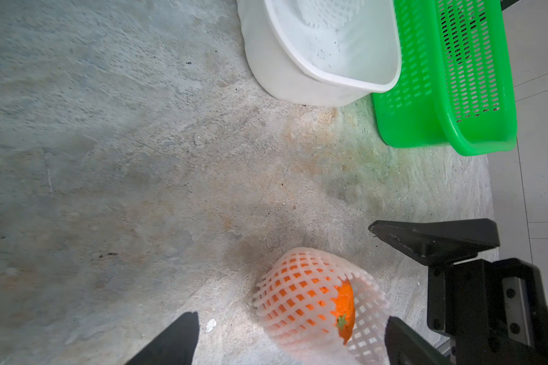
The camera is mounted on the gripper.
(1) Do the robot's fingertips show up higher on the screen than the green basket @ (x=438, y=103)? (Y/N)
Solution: N
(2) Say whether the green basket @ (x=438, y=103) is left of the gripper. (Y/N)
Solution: N
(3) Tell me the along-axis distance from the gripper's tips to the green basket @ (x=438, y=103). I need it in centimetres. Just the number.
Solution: 15.4
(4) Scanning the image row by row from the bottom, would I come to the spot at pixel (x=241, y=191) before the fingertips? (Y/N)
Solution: N
